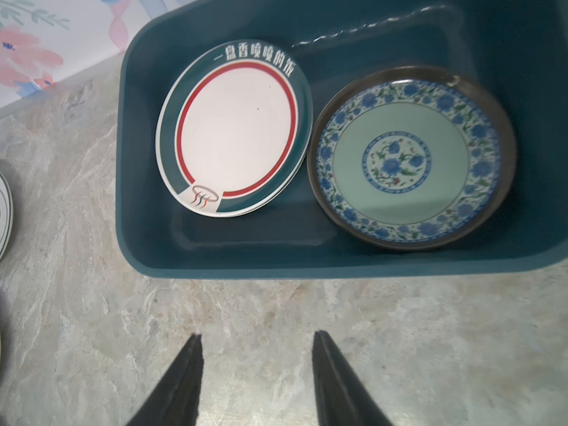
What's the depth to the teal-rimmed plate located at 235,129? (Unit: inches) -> 10 inches, roughly.
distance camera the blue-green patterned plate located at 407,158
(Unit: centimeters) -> About 23 centimeters.
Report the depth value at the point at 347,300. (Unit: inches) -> Looks like 10 inches.
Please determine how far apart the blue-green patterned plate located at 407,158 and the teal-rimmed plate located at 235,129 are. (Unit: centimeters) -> Straight line: 17 centimeters.
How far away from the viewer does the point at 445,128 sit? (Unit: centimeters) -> It's 23 centimeters away.
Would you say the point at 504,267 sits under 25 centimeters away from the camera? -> yes
